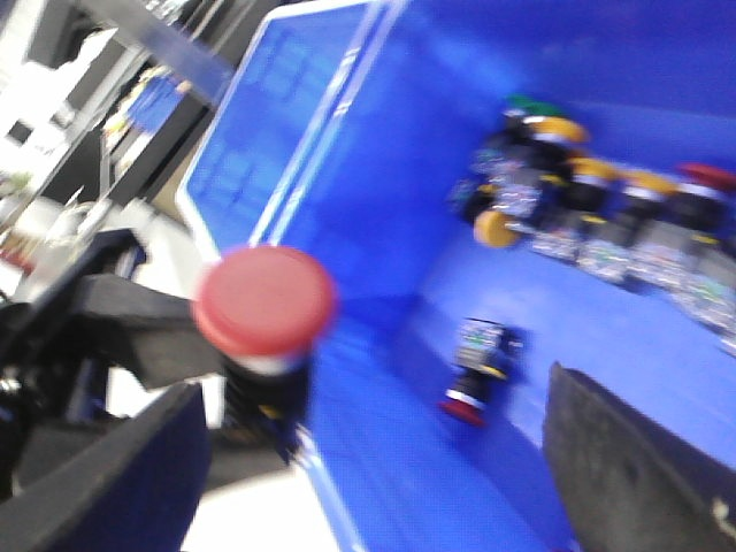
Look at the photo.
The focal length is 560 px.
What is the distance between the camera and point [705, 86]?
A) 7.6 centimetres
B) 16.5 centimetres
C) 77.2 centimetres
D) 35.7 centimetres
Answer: D
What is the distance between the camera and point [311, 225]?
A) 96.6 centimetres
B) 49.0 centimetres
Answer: B
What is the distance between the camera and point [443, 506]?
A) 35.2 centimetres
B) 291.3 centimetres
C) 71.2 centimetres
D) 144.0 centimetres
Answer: A
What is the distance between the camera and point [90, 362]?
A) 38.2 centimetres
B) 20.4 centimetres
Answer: B
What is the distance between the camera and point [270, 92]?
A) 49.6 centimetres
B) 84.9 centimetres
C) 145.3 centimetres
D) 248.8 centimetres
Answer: B
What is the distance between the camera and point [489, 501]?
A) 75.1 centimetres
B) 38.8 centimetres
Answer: B
